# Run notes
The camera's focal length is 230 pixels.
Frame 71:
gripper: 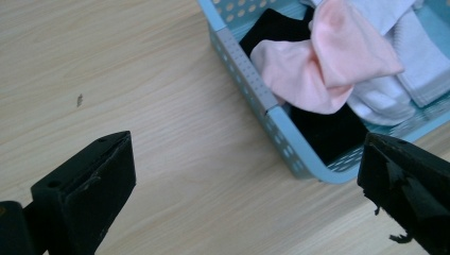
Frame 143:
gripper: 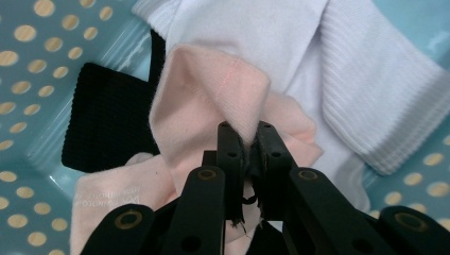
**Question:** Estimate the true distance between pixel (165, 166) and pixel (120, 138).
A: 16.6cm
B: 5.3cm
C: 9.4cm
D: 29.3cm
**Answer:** B

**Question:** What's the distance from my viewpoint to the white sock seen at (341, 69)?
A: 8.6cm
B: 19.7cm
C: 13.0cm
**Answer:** C

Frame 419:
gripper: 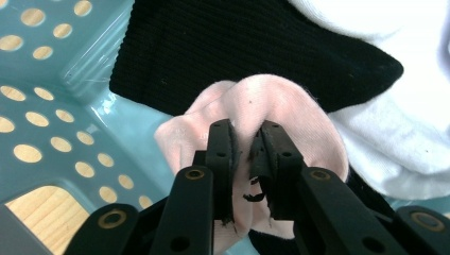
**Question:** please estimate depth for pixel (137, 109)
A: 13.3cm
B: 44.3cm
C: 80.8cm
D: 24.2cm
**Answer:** A

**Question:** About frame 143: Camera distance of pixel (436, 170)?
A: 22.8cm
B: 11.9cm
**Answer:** B

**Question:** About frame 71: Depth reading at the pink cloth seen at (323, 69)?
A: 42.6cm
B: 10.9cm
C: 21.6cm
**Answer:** C

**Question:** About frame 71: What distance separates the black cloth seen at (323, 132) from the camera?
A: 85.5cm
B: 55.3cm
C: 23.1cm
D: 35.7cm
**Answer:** C

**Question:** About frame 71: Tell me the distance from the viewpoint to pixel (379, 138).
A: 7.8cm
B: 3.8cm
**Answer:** A

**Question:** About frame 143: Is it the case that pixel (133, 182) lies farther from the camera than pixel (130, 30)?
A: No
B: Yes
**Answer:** A

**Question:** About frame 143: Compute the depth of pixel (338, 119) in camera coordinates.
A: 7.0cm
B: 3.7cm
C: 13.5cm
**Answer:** C

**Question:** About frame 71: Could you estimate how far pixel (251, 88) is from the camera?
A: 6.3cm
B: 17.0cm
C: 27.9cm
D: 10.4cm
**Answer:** B

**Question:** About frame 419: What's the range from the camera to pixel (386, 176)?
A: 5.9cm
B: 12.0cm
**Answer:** B

